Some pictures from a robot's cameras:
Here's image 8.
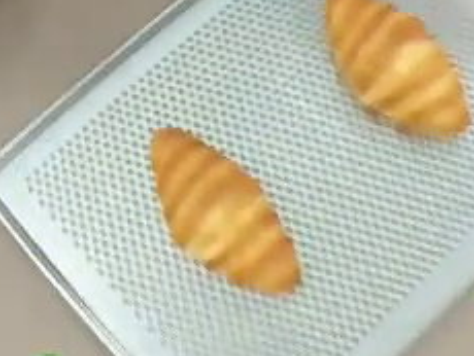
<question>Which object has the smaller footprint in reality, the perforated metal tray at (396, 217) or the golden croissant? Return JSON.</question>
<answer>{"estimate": "golden croissant"}</answer>
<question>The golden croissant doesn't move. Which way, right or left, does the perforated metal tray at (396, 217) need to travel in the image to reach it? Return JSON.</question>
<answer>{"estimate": "left"}</answer>
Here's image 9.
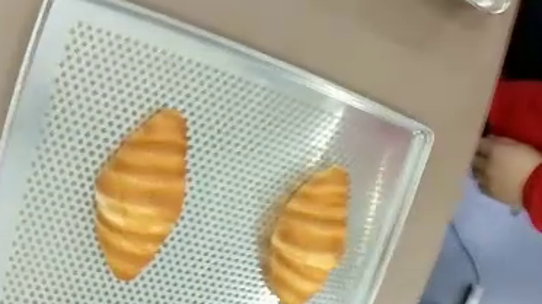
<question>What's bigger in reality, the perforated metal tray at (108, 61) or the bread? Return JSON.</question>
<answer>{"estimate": "perforated metal tray"}</answer>
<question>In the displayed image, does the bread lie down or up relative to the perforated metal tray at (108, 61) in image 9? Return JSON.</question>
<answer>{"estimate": "down"}</answer>
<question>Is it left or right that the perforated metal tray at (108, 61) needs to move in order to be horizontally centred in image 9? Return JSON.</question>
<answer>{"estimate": "right"}</answer>
